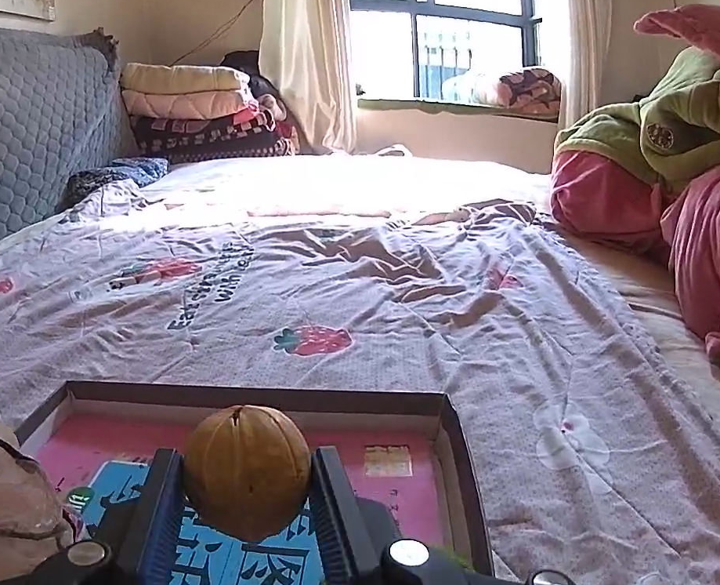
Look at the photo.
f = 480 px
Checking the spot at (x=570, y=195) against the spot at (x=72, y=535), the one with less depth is the spot at (x=72, y=535).
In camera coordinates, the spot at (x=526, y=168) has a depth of 283.9 cm.
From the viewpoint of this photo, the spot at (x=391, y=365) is 43.9 cm away.
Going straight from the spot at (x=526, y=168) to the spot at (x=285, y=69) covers 154.4 cm.
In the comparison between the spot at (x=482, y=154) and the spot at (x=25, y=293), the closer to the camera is the spot at (x=25, y=293).
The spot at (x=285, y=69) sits 240.1 cm from the camera.
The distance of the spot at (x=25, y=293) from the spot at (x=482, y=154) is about 270.3 cm.
